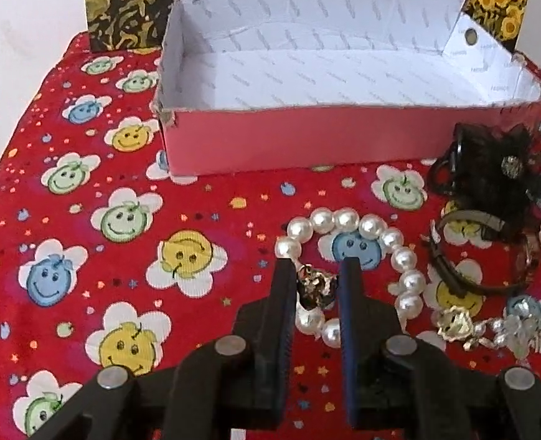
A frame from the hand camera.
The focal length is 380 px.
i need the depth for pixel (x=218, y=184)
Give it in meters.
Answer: 0.221 meters.
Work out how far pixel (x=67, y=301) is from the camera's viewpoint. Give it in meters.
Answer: 0.168 meters.
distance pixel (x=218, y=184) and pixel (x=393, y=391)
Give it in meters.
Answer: 0.169 meters.
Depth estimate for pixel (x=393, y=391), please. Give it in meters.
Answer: 0.071 meters.
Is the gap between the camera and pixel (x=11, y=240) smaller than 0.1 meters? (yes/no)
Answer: No.
